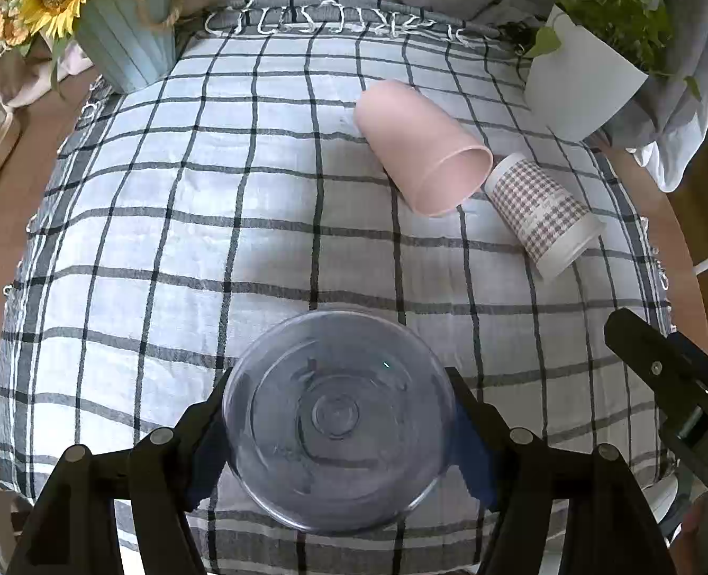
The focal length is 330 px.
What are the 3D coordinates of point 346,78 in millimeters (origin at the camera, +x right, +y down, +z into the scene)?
(-6, -237, 313)

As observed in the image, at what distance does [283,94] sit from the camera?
29.3 centimetres

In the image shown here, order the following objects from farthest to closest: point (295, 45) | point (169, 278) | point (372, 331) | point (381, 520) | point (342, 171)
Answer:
point (295, 45), point (342, 171), point (169, 278), point (372, 331), point (381, 520)

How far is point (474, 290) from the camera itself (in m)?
0.23

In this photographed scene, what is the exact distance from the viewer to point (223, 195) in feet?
0.79

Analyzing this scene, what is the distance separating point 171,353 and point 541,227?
11.00 inches

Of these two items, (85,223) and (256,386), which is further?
(85,223)

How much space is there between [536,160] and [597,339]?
7.85 inches

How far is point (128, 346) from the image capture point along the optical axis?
19.0cm

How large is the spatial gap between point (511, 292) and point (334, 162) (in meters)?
0.18

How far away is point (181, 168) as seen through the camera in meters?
0.25

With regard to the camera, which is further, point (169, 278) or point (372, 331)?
point (169, 278)

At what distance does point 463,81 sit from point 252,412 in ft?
1.41

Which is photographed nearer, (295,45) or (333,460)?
(333,460)

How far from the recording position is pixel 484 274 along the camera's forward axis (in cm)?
24.1

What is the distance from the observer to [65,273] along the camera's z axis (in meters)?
0.20

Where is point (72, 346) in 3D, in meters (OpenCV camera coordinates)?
(-0.220, 0.047, 0.181)

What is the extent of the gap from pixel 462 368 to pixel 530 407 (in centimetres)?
6.6

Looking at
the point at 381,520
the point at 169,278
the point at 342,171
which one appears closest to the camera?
the point at 381,520

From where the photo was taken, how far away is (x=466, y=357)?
0.709 feet

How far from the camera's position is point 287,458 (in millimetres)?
87

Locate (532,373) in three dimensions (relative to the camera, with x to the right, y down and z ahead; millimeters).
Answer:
(137, 65, 216)
